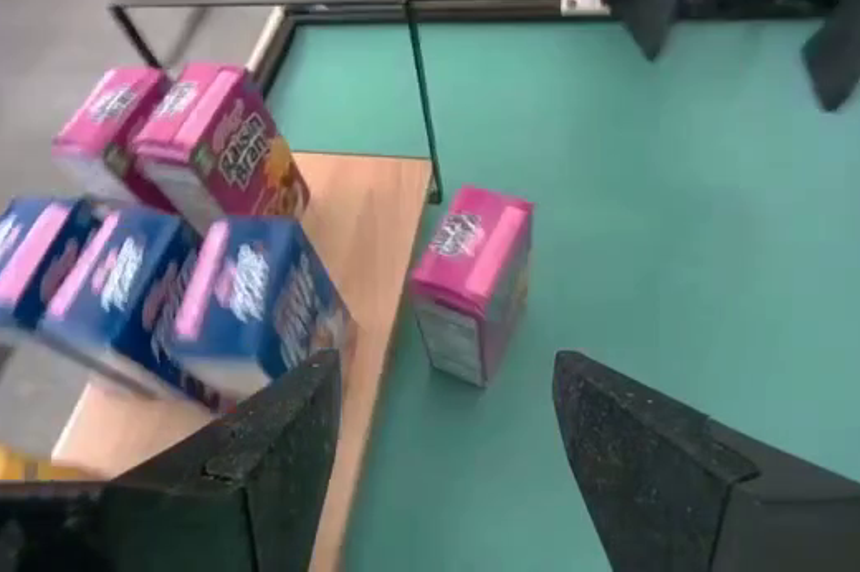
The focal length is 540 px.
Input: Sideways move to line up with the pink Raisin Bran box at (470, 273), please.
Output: Should be 2.3cm right.
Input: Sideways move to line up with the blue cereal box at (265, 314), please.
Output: Should be 6.5cm left.
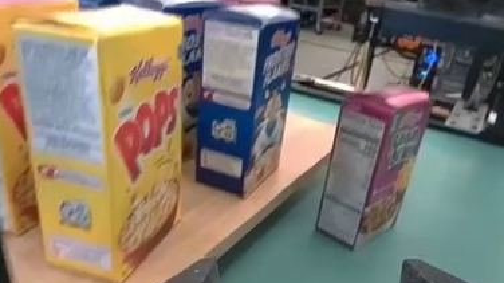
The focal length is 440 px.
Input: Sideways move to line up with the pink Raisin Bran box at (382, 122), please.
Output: Should be 6.7cm right.
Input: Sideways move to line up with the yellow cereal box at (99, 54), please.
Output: Should be 7.7cm left.
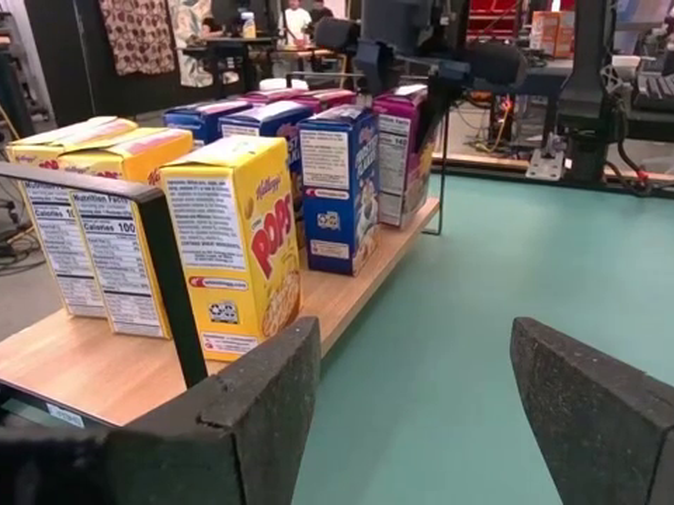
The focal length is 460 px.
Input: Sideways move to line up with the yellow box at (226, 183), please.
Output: Should be 8.3cm left.
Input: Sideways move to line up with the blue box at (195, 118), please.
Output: Should be 15.6cm left.
